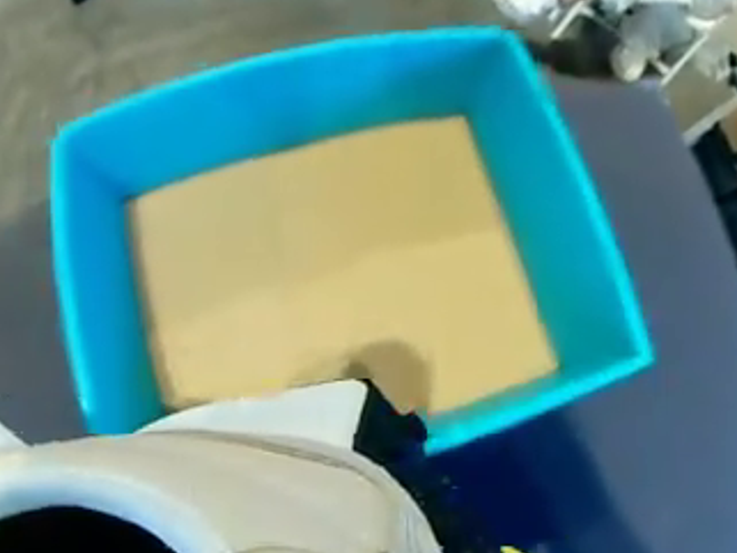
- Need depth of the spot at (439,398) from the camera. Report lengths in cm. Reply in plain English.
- Along the camera's viewing axis, the spot at (439,398) is 40.9 cm out.
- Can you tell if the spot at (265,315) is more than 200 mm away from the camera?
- Yes
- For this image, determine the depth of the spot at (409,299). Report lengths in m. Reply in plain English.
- The spot at (409,299) sits 0.431 m from the camera.
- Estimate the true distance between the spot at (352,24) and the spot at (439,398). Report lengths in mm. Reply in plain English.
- Measured in 3D, the distance from the spot at (352,24) to the spot at (439,398) is 1452 mm.
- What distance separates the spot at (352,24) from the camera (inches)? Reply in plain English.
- The spot at (352,24) sits 58.4 in from the camera.
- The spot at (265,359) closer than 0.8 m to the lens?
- Yes
